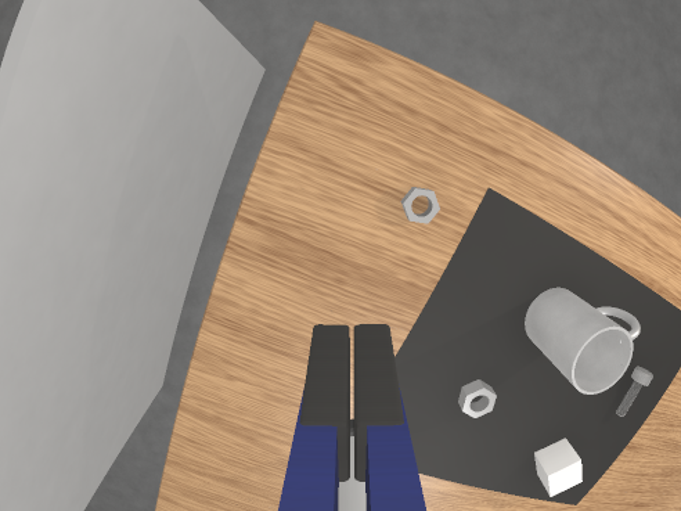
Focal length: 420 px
Prompt: Taking depth into account, what's the distance between the nut at (428, 212) and the bolt at (631, 392) in meters?
Response: ~0.398 m

Prompt: i need the depth for the nut at (428, 212)
(in meters)
Response: ~0.401 m

Prompt: depth from camera for the cube at (558, 467)
(in meters)
Response: ~0.456 m

Prompt: how far the cube at (558, 467) from the mug at (572, 330)
(in meters)
Response: ~0.244 m

Prompt: Estimate the distance that separates pixel (209, 467) and pixel (85, 215). (in meters)
Response: ~0.361 m

Prompt: Can you tell how far the mug at (572, 330) is from the camera in meters?
Response: ~0.355 m

Prompt: How much further from the lens than pixel (330, 117) is the bolt at (631, 392) in meters?
Response: ~0.073 m

